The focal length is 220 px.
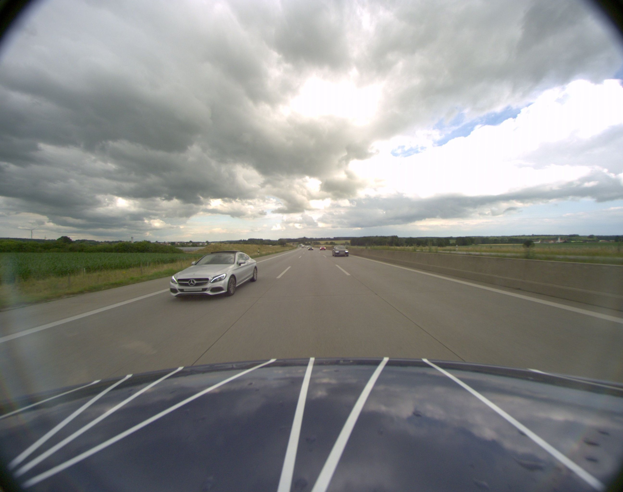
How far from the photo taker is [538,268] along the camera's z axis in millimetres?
6144

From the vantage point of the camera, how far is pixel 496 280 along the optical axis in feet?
24.4

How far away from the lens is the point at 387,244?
20.1 m

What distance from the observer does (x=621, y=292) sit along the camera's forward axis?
4.45 meters

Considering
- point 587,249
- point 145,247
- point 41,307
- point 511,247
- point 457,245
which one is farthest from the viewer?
point 145,247

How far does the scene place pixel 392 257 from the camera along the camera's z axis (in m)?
17.3

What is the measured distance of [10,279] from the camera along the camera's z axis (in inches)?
679

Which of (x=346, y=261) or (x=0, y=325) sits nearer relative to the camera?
(x=0, y=325)

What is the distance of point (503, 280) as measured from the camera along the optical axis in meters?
7.19

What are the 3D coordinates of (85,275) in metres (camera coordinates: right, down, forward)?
(-21.17, 2.55, 20.37)

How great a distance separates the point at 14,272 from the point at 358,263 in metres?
27.7

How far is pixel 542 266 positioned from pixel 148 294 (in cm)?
1290

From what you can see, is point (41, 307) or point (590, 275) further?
point (41, 307)

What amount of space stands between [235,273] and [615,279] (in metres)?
9.39

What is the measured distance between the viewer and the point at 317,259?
25515 millimetres

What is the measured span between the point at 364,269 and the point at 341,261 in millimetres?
6426

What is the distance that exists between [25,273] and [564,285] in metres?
33.1

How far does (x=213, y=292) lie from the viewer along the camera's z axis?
6.44 metres

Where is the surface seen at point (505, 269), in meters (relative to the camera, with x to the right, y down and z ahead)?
(6.30, 0.69, 7.15)

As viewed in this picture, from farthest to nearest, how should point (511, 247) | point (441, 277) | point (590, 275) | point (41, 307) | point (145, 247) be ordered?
1. point (145, 247)
2. point (511, 247)
3. point (441, 277)
4. point (41, 307)
5. point (590, 275)

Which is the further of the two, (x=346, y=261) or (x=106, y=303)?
(x=346, y=261)

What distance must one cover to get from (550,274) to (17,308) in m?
15.3

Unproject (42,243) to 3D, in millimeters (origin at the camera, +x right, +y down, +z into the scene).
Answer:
(-76270, -1460, 61706)
